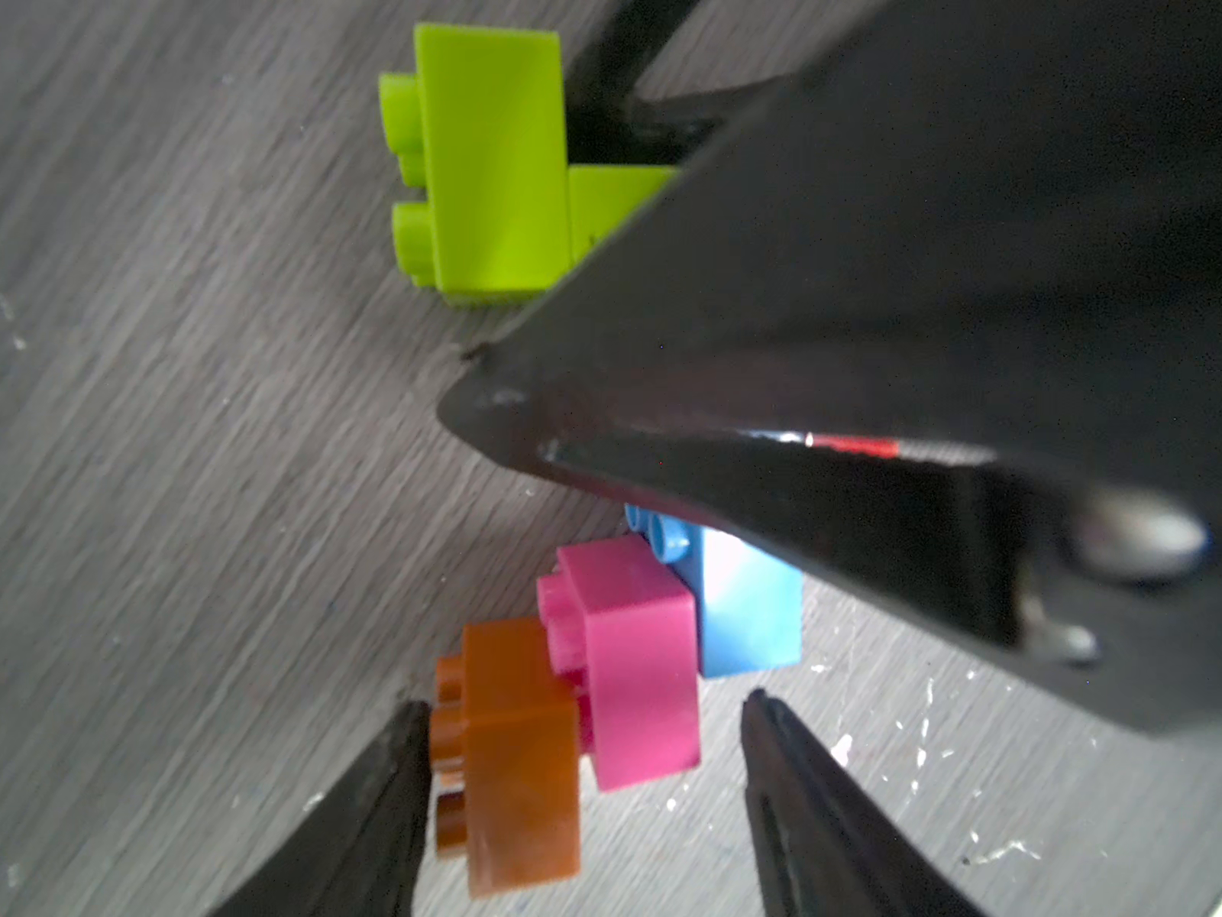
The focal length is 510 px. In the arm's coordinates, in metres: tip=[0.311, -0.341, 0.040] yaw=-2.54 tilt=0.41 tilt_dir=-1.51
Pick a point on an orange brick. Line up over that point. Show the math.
Orange brick: pixel (520, 761)
Where the gripper would land: (579, 734)
Offset right in the picture: about -0.012 m
Offset up in the picture: about 0.006 m, after correcting for the viewing angle (in raw pixels, the point is below the landing spot)
Picture right, in the arm's axes = (cos(yaw), sin(yaw)) = (cos(-2.54), sin(-2.54)) = (-0.824, -0.566)
Picture up, in the arm's axes = (-sin(yaw), cos(yaw)) = (0.566, -0.824)
Move = offset right * picture right + offset up * picture up = -0.012 * (-0.824, -0.566) + 0.006 * (0.566, -0.824) = (0.013, 0.002) m
New position = tip + move = (0.311, -0.341) + (0.013, 0.002) = (0.324, -0.339) m
Length of the move = sqrt(0.013^2 + 0.002^2) = 0.013 m
Lined up before the move (within 0.02 m)? 0.013 < 0.02, so yes
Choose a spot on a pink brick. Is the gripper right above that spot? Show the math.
Pink brick: pixel (630, 659)
Where the gripper would land: (579, 734)
Offset right in the picture: about 0.005 m
Offset up in the picture: about 0.020 m
Picture right, in the arm's axes = (cos(yaw), sin(yaw)) = (cos(-2.54), sin(-2.54)) = (-0.824, -0.566)
Picture up, in the arm's axes = (-sin(yaw), cos(yaw)) = (0.566, -0.824)
Move = offset right * picture right + offset up * picture up = 0.005 * (-0.824, -0.566) + 0.020 * (0.566, -0.824) = (0.007, -0.019) m
New position = tip + move = (0.311, -0.341) + (0.007, -0.019) = (0.318, -0.360) m
Length of the move = sqrt(0.007^2 + (-0.019)^2) = 0.02025 m
Lined up (within 0.02 m)? 0.02025 >= 0.02, so no
